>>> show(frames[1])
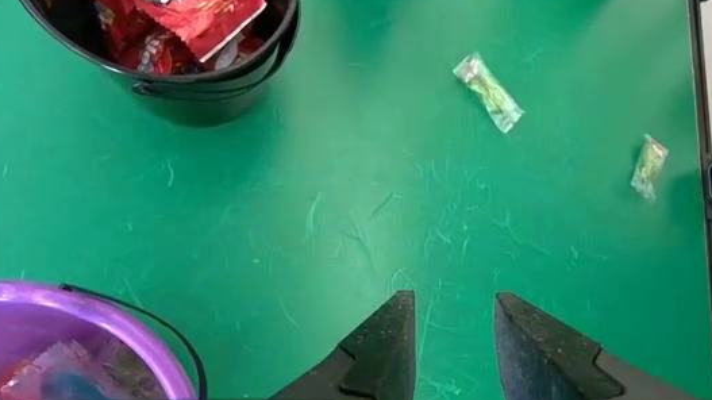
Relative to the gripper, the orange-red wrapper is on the left.
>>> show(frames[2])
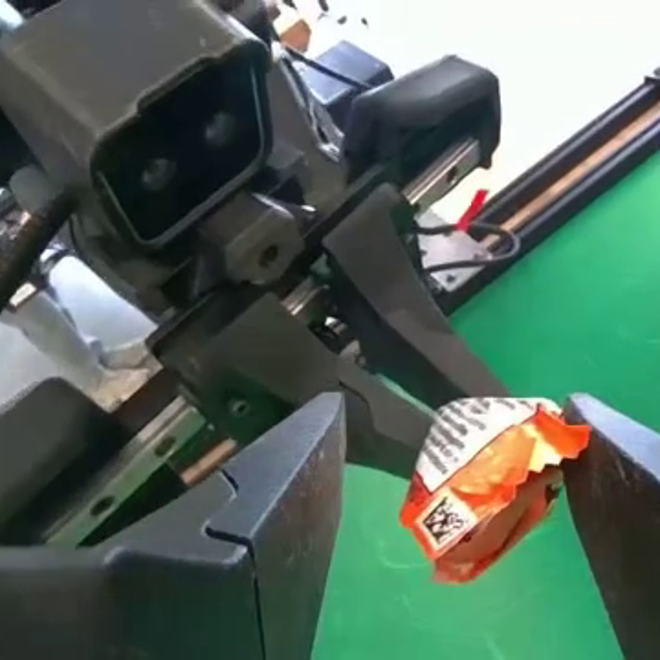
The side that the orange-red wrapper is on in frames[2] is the right.
